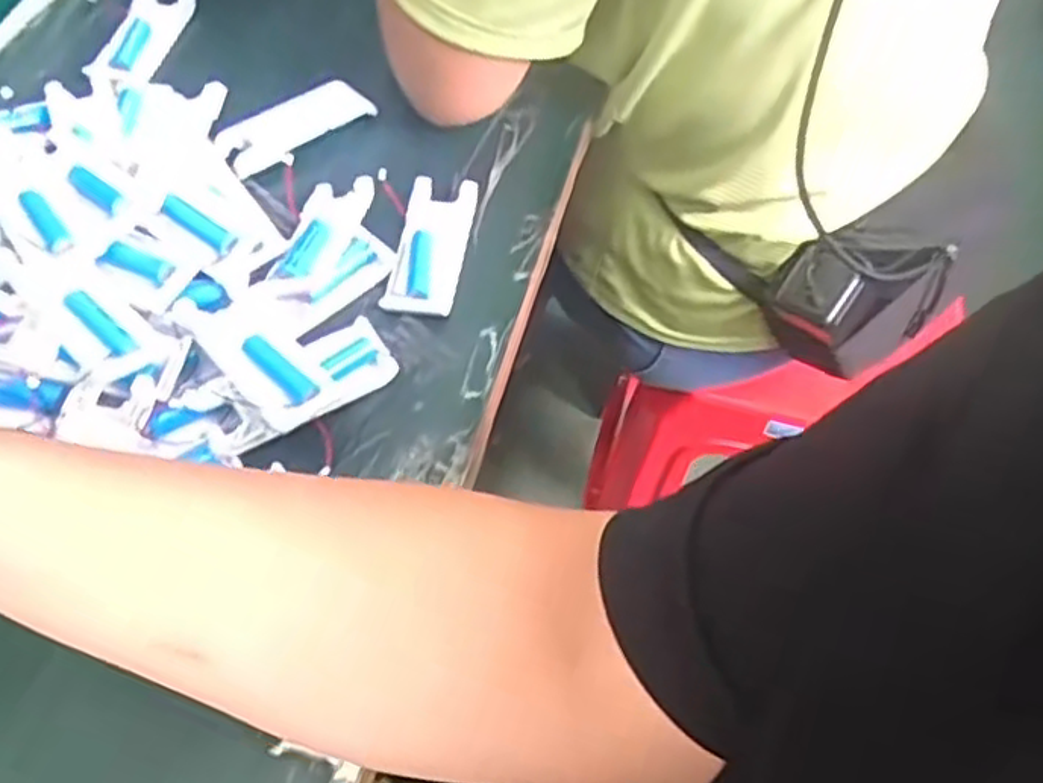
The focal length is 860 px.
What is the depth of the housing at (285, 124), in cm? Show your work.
Edges: (231, 164), (370, 101)
Actual span ≈ 10.0 cm
Apparent span = sqrt((370 - 231)^2 + (164 - 101)^2) = 153 px
Distance = focal length * actual span / apparent span = 860 * 10.0 / 153 = 56.2 cm
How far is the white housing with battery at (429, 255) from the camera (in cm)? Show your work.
Edges: (463, 181), (428, 316)
Actual span ≈ 8.2 cm
Apparent span = sqrt((463 - 428)^2 + (316 - 181)^2) = 139 px
Distance = focal length * actual span / apparent span = 860 * 8.2 / 139 = 50.7 cm
